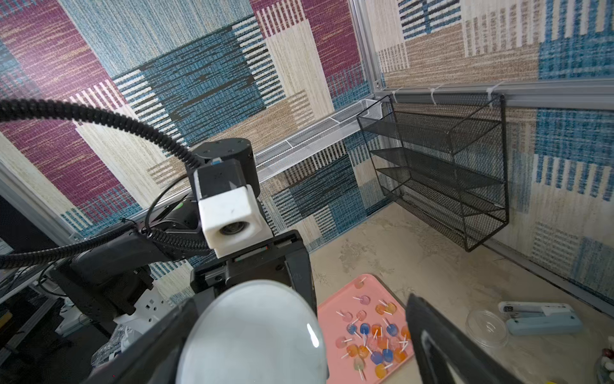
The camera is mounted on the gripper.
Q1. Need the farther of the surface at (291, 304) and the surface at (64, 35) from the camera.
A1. surface at (64, 35)

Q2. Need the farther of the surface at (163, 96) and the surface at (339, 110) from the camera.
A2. surface at (339, 110)

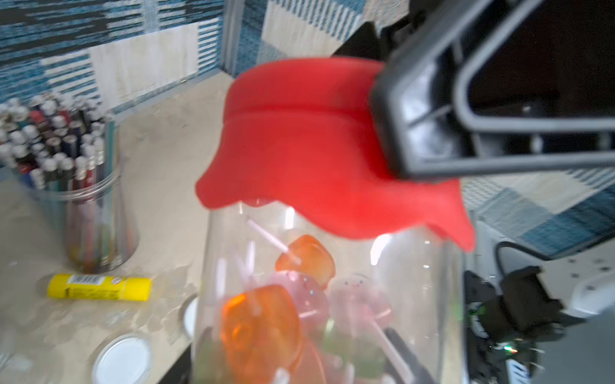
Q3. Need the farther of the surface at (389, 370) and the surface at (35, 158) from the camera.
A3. surface at (35, 158)

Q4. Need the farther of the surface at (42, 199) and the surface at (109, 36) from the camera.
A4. surface at (109, 36)

